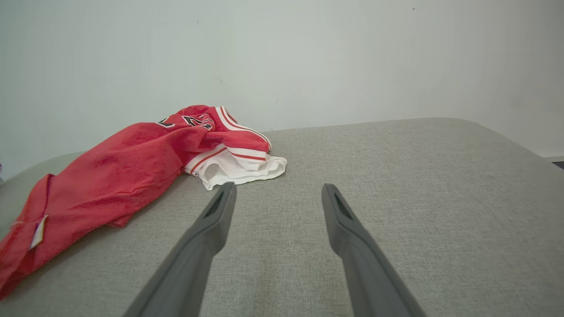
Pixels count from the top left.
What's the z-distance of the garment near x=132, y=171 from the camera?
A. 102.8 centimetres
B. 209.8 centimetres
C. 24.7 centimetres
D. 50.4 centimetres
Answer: C.
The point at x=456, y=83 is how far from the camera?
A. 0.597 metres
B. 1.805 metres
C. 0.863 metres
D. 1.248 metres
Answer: A.
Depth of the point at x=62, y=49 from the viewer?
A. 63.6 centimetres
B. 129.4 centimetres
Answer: A.
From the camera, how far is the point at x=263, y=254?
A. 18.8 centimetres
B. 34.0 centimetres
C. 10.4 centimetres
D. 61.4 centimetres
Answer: A.
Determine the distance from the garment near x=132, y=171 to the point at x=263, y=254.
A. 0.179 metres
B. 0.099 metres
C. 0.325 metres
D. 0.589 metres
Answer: A.
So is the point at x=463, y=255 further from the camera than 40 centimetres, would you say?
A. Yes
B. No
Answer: B.
